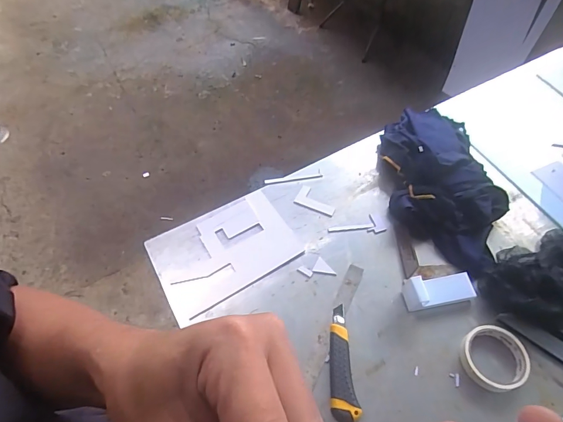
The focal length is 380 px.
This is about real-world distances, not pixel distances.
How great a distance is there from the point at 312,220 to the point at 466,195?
0.287 m

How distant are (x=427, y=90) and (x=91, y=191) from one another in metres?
1.785

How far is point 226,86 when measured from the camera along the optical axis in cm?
228.4

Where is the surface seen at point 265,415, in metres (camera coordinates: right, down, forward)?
(-0.005, 0.072, 0.132)

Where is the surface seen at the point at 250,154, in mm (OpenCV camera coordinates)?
(-162, -297, 1986)

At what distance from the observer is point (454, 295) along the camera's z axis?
62.4cm

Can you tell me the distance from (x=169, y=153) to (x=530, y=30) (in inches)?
70.92

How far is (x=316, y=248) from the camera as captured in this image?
70.3 centimetres

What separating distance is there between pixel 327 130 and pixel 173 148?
32.28 inches

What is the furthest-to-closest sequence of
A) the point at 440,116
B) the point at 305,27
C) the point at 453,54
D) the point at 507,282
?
the point at 305,27 > the point at 453,54 > the point at 440,116 > the point at 507,282

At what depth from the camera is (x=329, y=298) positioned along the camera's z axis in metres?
0.647

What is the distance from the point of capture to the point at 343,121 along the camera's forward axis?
2056mm

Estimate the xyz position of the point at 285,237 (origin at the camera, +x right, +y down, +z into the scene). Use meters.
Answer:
(0.008, 0.050, 0.718)

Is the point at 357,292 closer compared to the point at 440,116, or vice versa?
the point at 357,292

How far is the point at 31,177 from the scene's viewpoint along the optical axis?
193.2cm

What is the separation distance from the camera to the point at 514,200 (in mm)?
756

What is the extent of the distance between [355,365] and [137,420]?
1.616ft

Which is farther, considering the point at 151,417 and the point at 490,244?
the point at 490,244

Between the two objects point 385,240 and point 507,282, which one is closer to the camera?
point 507,282

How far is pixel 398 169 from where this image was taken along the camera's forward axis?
0.770 m

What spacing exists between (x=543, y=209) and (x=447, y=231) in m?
0.220

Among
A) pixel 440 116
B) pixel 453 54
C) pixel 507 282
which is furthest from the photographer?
pixel 453 54

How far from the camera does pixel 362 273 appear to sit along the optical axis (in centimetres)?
67.1
